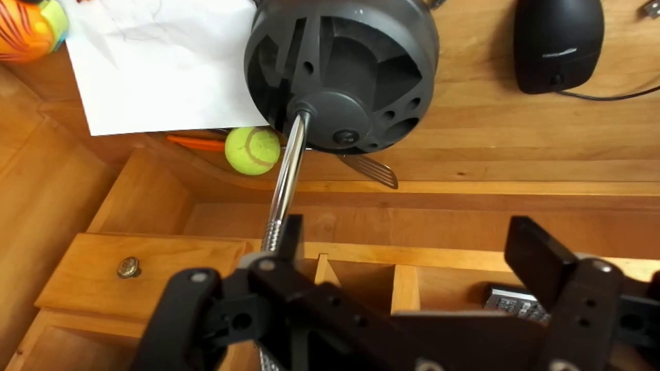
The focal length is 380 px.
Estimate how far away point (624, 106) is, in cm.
35.2
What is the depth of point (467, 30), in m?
0.316
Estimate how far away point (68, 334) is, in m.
0.403
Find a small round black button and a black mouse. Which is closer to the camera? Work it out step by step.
Small round black button: at (345, 137), depth ~ 31.1 cm
Black mouse: at (559, 46), depth ~ 28.1 cm
Depths: 28.1 < 31.1
Closer: black mouse
